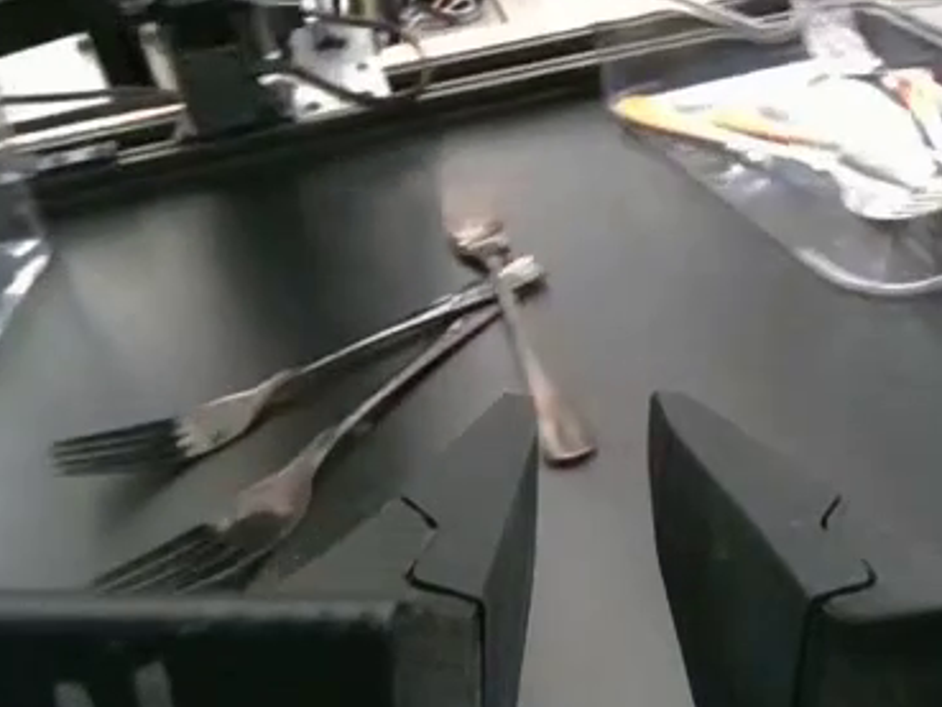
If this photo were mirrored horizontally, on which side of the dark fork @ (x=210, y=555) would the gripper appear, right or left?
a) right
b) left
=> b
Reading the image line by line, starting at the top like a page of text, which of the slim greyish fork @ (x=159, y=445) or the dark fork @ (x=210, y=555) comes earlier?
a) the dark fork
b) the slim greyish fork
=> b
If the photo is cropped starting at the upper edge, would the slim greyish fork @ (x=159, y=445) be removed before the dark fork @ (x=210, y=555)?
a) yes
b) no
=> a
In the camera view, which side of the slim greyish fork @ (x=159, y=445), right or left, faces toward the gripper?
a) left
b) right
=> b
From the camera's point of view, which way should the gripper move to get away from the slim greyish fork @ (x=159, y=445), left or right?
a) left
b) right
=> b
